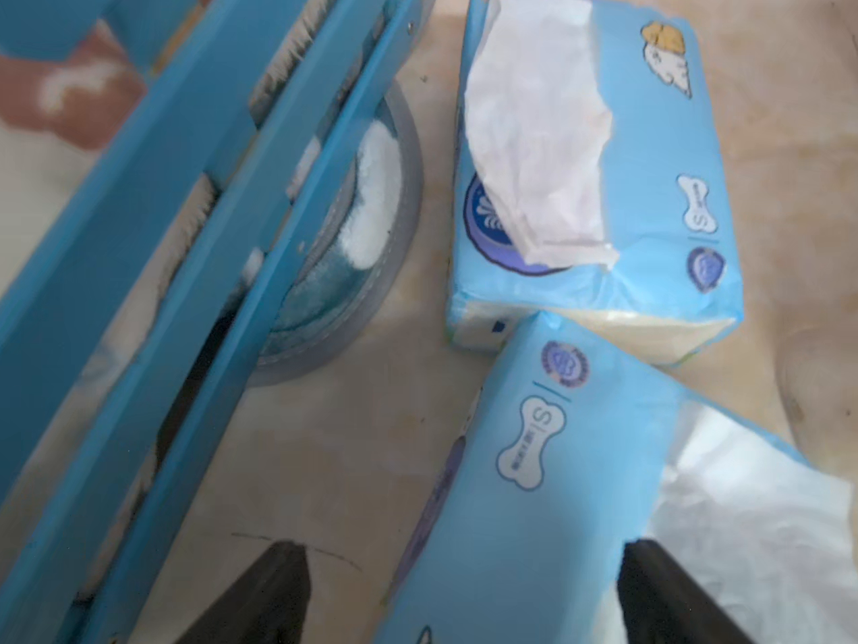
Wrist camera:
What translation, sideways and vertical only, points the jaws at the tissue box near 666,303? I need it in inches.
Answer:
I'd say 2.6 in right and 1.0 in up.
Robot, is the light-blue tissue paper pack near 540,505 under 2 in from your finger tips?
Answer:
yes
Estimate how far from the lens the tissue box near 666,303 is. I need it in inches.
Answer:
Close to 5.7 in.
